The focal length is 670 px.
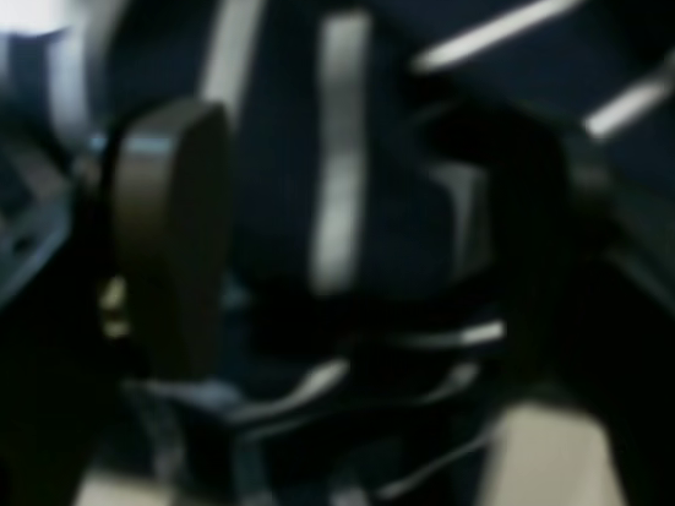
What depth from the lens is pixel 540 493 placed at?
183mm

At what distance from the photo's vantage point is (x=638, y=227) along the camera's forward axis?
0.08 meters

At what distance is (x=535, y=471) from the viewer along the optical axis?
0.18 metres

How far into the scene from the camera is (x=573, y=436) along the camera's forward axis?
0.594 ft

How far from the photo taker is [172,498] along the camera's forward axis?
0.729 feet

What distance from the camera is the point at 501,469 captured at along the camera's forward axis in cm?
17.8
